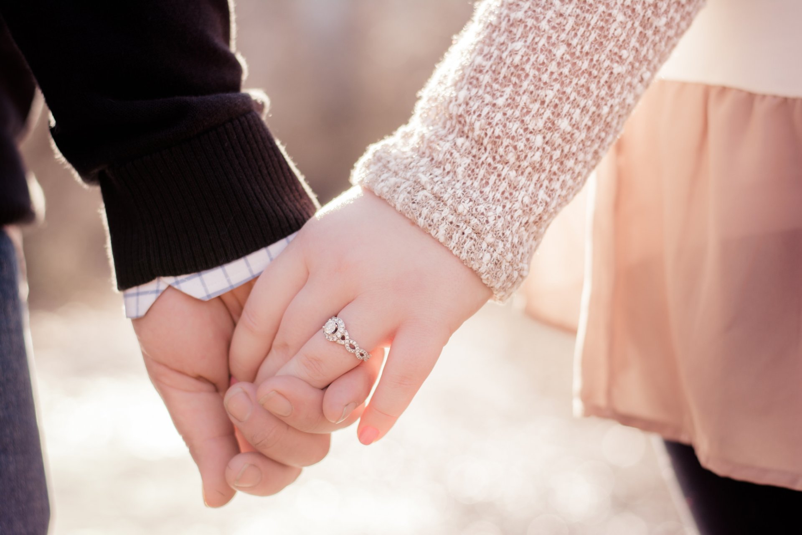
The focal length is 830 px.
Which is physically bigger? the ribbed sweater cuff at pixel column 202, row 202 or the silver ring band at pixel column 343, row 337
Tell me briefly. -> I'd go with the ribbed sweater cuff.
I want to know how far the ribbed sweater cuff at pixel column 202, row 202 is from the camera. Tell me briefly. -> About 35.9 centimeters.
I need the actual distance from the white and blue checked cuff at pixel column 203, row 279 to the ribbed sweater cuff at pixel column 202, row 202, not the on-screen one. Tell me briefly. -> Roughly 3.3 centimeters.
